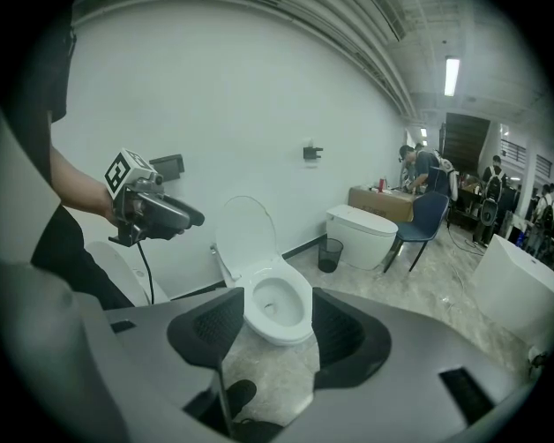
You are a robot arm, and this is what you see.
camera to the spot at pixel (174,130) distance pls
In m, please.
Maybe 0.590 m.

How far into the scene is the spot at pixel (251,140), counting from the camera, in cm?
Its depth is about 86.4 cm.

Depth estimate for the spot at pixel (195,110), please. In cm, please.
Close to 60.9 cm.

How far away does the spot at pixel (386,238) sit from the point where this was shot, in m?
Looks like 0.923 m.

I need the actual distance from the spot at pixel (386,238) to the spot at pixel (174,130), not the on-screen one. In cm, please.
Roughly 169.6 cm.

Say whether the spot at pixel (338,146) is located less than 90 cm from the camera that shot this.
No

